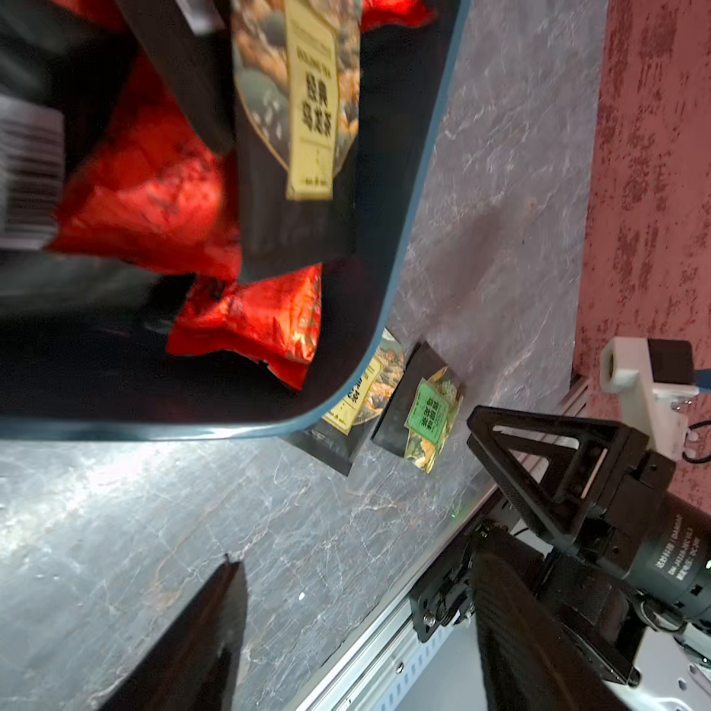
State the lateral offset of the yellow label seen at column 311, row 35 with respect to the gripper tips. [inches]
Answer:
Left 0.6 in
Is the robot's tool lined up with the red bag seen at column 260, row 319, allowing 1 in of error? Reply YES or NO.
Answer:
NO
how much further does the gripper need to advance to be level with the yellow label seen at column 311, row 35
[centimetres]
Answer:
Approximately 8.4 cm
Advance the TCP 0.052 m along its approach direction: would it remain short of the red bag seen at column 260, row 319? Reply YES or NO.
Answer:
YES
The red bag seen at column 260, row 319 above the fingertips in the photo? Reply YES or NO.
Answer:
YES
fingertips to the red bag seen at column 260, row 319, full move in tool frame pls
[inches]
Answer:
Left 1.5 in, up 1.2 in, forward 3.1 in
